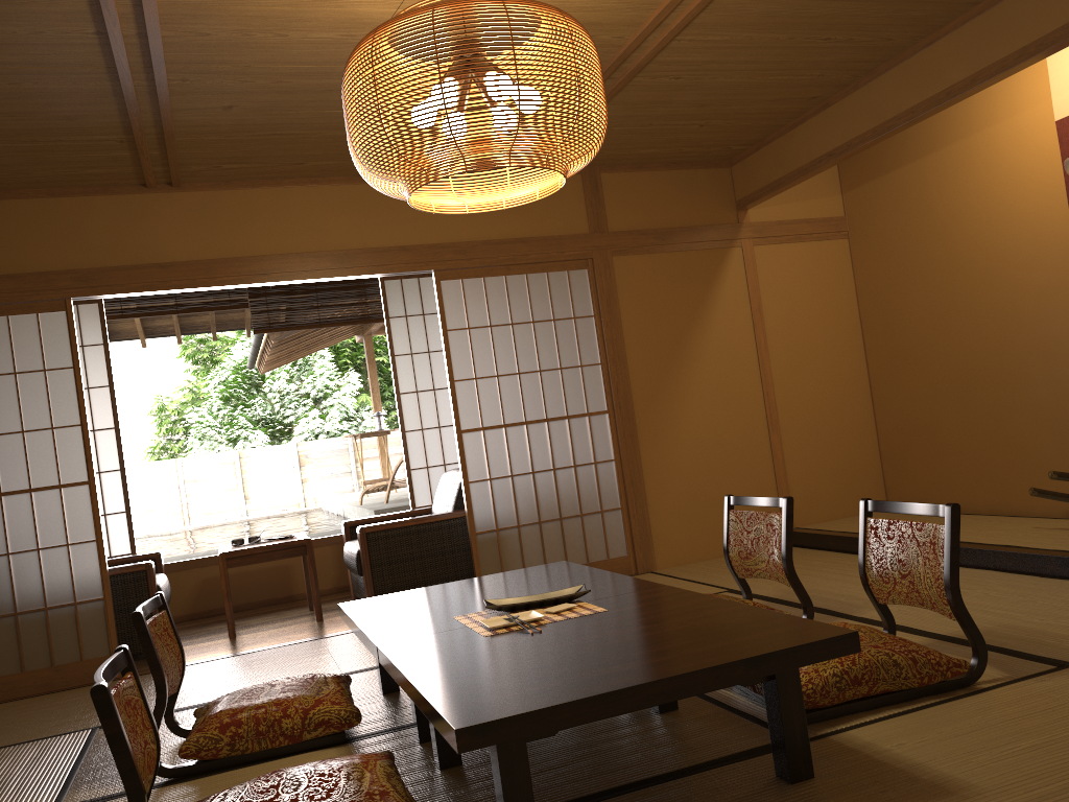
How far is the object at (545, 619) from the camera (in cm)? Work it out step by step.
Opposite edges: (466, 626), (595, 605)
True size ~ 42.1 cm
Size in pixels = sqrt((595 - 466)**2 + (626 - 605)**2) = 131 px
Focal length ~ 930 px
Distance from the camera = focal length * true size / size in pixels = 930 * 42.1 / 131 = 298.9 cm
